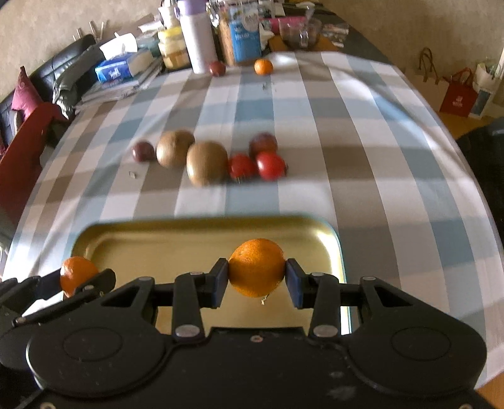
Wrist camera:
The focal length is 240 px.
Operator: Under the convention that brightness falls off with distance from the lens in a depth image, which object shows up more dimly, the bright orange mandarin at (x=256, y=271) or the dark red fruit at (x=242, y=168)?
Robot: The dark red fruit.
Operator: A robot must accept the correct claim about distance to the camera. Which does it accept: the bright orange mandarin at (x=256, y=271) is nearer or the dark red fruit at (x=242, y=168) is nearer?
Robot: The bright orange mandarin is nearer.
